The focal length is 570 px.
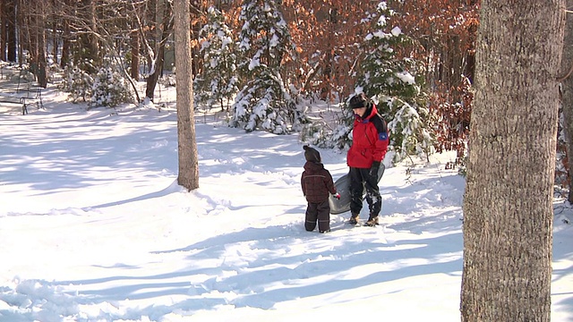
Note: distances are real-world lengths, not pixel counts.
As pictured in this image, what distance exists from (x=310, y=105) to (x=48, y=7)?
10.6 metres

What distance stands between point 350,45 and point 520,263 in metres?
12.4

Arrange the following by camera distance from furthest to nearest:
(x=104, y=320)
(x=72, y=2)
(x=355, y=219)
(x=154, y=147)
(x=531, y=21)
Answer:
1. (x=72, y=2)
2. (x=154, y=147)
3. (x=355, y=219)
4. (x=104, y=320)
5. (x=531, y=21)

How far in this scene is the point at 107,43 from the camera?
21234 millimetres

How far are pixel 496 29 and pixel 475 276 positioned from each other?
137 cm

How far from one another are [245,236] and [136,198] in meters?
3.48

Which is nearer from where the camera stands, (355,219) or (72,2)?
(355,219)

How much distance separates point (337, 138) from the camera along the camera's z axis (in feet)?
48.6

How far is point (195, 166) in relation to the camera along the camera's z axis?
1065cm

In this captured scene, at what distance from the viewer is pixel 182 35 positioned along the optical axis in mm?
10031

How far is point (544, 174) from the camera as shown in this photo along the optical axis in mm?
3021

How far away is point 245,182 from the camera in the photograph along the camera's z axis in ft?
39.6

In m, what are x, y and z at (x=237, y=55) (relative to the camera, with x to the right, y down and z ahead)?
(-1.69, -3.68, 19.66)

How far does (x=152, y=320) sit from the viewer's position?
15.7 feet

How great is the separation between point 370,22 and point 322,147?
3.50 meters

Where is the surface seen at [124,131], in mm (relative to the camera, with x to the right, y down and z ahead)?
(-5055, -933, 17609)

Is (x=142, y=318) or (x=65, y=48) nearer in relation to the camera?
(x=142, y=318)

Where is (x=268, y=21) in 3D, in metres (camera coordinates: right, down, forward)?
(-0.56, -4.30, 17.36)

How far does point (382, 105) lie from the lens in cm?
1370

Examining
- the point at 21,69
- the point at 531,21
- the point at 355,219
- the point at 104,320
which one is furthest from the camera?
the point at 21,69

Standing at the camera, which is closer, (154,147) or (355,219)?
(355,219)

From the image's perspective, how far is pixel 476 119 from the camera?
3.14 meters

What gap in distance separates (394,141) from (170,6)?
41.3 feet
